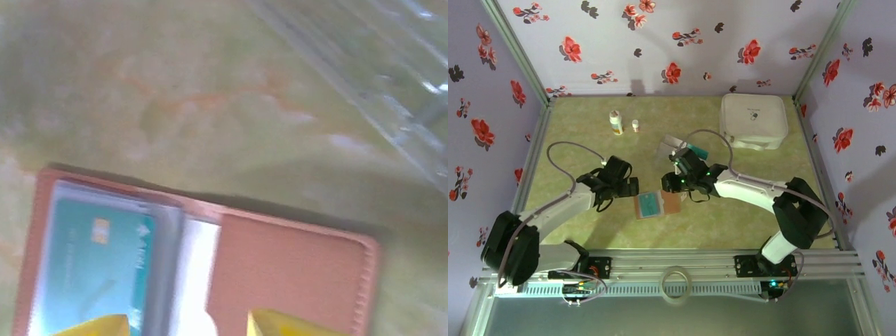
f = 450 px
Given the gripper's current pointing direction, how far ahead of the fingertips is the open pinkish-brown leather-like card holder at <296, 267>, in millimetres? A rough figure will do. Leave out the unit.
67

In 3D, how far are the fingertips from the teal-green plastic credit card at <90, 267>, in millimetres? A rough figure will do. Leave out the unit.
117

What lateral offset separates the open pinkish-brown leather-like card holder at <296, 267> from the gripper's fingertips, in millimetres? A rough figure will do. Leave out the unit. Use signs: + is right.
43

